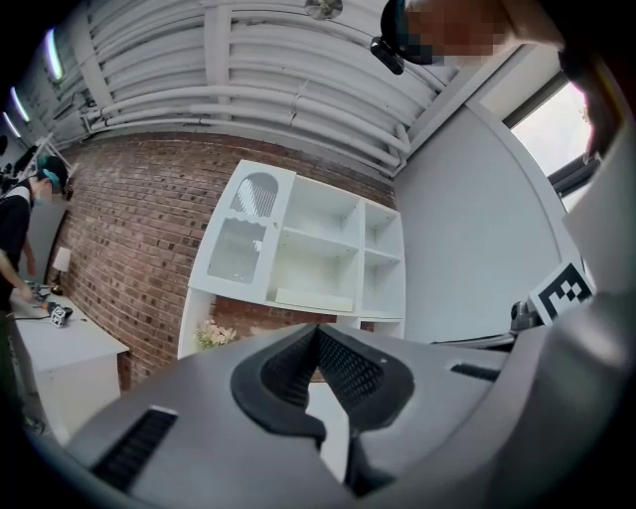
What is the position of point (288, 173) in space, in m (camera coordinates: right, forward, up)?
(-0.151, 0.714, 0.404)

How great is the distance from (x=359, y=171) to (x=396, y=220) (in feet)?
2.647

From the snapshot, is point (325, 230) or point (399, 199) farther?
point (399, 199)

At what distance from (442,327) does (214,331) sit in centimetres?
130.6

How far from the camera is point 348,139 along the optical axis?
1.050 m

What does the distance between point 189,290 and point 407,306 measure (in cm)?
139.9

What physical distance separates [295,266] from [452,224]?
1128mm

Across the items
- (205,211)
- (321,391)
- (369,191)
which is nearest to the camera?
(321,391)

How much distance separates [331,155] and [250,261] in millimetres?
1329

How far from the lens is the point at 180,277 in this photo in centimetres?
69.0

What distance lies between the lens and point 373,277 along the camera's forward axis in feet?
3.199

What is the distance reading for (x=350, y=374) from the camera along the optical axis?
70 millimetres

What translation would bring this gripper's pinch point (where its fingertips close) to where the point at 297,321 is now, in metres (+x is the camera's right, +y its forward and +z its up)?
(-0.127, 0.714, -0.354)

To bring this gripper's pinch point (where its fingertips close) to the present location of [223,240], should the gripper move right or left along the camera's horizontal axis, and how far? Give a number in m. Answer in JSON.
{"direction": "left", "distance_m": 0.389}

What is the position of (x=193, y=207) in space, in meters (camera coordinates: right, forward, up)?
(-0.843, 0.820, 0.302)

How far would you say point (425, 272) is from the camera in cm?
100.3

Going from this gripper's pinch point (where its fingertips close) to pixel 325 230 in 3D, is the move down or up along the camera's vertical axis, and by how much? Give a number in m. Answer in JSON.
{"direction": "up", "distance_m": 0.196}

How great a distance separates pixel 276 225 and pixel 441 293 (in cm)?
112.1

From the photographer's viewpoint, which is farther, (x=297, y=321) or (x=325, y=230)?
(x=325, y=230)

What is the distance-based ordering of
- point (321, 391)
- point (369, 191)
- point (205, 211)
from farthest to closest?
point (369, 191), point (205, 211), point (321, 391)

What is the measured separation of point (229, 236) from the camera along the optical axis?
1.821 feet

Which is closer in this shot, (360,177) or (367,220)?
(367,220)

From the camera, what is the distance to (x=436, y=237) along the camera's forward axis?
0.970 m

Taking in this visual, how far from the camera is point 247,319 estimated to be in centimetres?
74.6

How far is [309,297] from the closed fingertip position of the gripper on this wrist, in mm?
487

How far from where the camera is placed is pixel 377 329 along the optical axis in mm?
832

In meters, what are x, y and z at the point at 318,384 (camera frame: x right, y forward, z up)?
(0.003, 0.700, -0.766)
